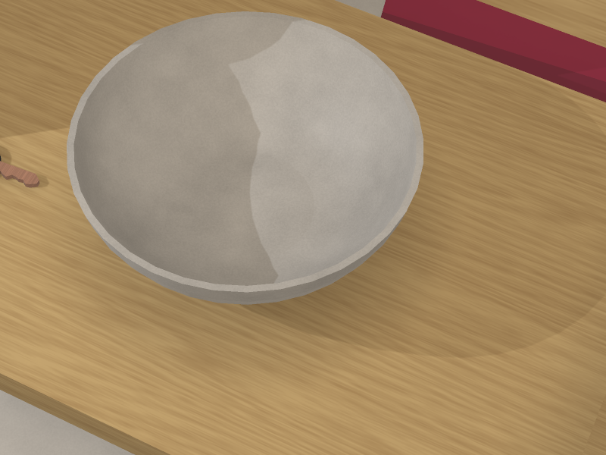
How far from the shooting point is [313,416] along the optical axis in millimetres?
589

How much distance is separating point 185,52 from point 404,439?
0.20m

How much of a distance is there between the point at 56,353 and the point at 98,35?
0.585 ft

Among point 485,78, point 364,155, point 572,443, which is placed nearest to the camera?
point 572,443

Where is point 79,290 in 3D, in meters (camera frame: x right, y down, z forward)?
(-0.096, 0.027, 0.622)

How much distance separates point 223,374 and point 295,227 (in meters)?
0.08

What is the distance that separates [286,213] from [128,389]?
10.8 centimetres

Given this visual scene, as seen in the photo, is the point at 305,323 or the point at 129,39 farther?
the point at 129,39

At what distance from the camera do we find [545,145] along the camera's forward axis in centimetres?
67.2

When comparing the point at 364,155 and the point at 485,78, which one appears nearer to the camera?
the point at 364,155

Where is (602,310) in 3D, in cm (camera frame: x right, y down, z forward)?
(12.8, 3.5, 62.0)

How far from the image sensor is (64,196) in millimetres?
651

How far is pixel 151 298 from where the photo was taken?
2.035 feet

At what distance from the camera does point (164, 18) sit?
0.71 metres

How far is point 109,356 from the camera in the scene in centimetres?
60.4

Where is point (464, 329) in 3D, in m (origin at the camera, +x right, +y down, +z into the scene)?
(0.068, 0.043, 0.614)

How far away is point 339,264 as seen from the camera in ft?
1.88

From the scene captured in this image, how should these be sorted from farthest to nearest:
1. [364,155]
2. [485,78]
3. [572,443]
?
[485,78], [364,155], [572,443]

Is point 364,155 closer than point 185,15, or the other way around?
point 364,155

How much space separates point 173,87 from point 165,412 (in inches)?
6.07

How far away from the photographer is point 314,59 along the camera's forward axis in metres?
0.66

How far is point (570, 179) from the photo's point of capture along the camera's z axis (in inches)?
26.02

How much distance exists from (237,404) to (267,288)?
0.185 feet
